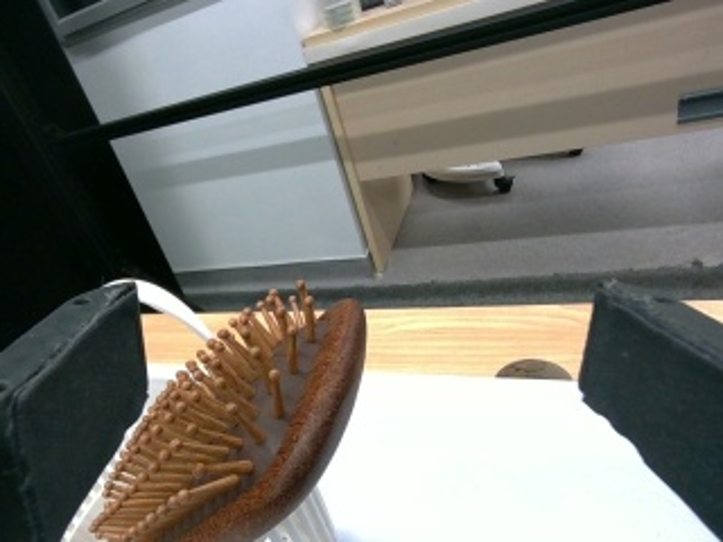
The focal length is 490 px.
1. Which is farther from the spot the photo was taken from, the spot at pixel x=208, y=274 or the spot at pixel x=157, y=520?
The spot at pixel x=208, y=274
2. Which is farther from the spot the photo was taken from, the spot at pixel x=532, y=477 or the spot at pixel x=550, y=159?
The spot at pixel x=550, y=159
3. Which is farther from the spot the photo was taken from, the spot at pixel x=504, y=439 or the spot at pixel x=373, y=254?
The spot at pixel x=373, y=254
